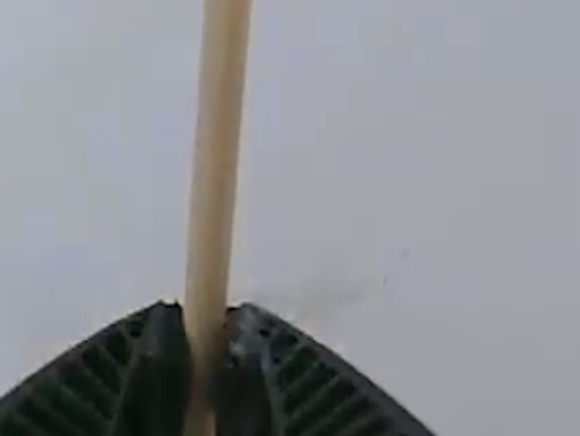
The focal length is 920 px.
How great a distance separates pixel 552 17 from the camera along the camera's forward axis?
0.973 feet

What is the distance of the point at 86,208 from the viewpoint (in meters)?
0.375

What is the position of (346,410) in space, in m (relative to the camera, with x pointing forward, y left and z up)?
(0.105, -0.006, -0.021)

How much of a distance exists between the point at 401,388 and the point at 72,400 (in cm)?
24.9

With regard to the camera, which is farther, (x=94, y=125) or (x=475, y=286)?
(x=94, y=125)

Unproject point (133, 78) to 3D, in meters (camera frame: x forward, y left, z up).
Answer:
(0.356, 0.062, 0.055)

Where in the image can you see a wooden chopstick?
(220,64)

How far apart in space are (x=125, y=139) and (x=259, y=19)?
74 mm

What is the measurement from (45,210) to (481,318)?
18.2 centimetres

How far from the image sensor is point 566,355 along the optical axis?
12.49 inches

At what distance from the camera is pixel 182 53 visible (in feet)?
1.138

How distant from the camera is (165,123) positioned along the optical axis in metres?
0.354

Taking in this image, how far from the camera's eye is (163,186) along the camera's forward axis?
0.360m

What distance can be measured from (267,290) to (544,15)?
142mm

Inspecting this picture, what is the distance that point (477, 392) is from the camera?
0.331 metres

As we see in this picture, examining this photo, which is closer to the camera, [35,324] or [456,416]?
[456,416]

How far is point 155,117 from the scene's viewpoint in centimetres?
35.5

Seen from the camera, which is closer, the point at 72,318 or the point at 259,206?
the point at 259,206
